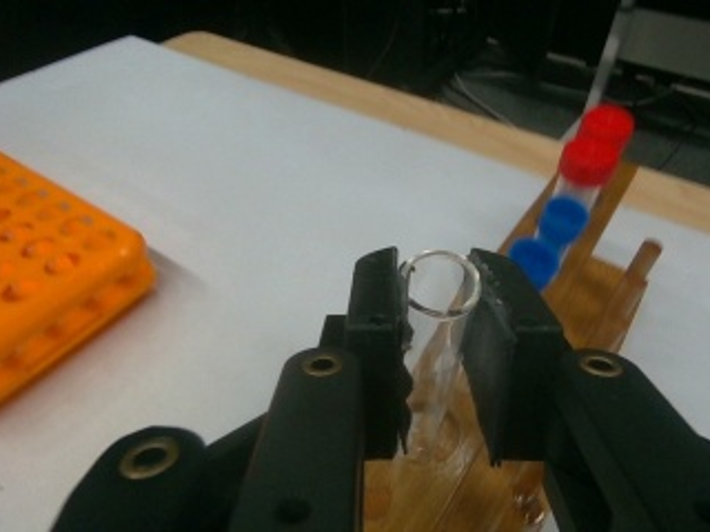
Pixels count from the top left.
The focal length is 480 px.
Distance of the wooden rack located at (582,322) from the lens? About 26.6 centimetres.
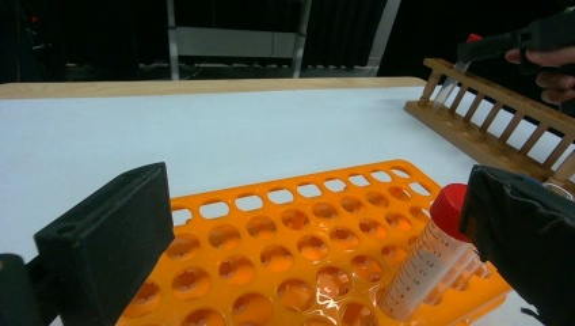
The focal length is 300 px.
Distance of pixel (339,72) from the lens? About 262.2 centimetres.
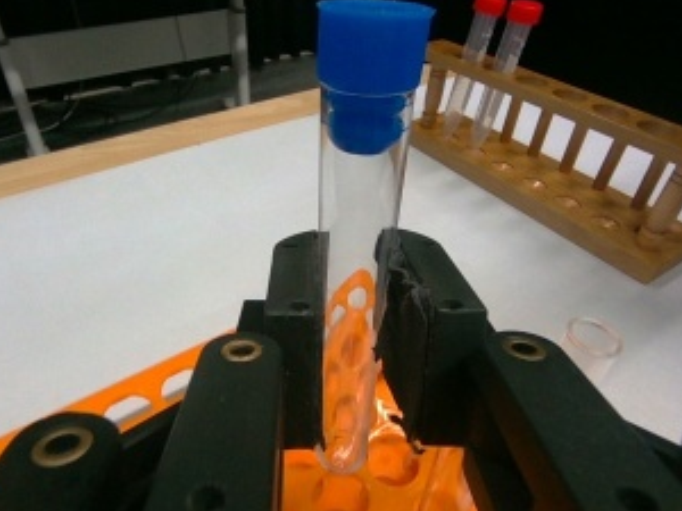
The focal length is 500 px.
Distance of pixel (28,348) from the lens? About 25.1 centimetres.
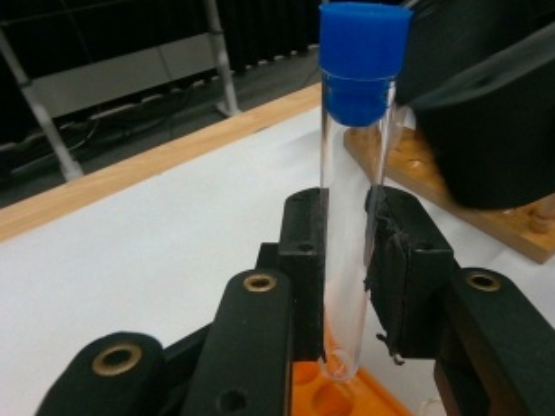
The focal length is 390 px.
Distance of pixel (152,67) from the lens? About 170.9 centimetres.
